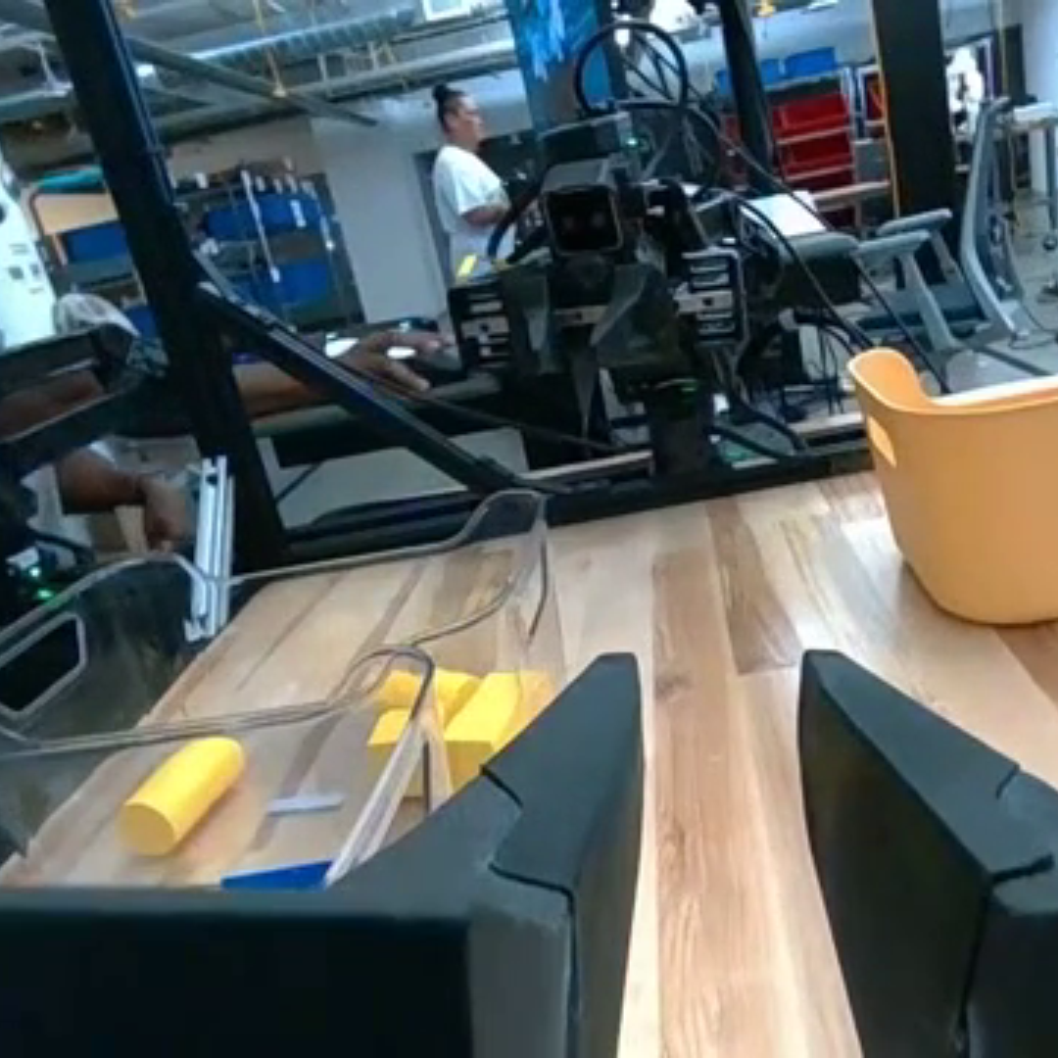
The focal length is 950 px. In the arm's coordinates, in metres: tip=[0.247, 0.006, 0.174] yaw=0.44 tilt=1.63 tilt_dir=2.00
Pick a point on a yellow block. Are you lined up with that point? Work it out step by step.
Yellow block: pixel (201, 774)
Going straight down, the gripper lands: below the picture
Offset right in the picture ~ -0.246 m
Offset up in the picture ~ 0.295 m
Picture right, in the arm's axes = (cos(yaw), sin(yaw)) = (cos(0.44), sin(0.44)) = (0.905, 0.426)
Picture up, in the arm's axes = (-sin(yaw), cos(yaw)) = (-0.426, 0.905)
Move = offset right * picture right + offset up * picture up = -0.246 * (0.905, 0.426) + 0.295 * (-0.426, 0.905) = (-0.348, 0.162) m
Goal = tip + move = (0.247, 0.006) + (-0.348, 0.162) = (-0.101, 0.168) m
Length of the move = sqrt((-0.348)**2 + 0.162**2) = 0.384 m
Lined up (within 0.02 m)? 0.384 >= 0.02, so no
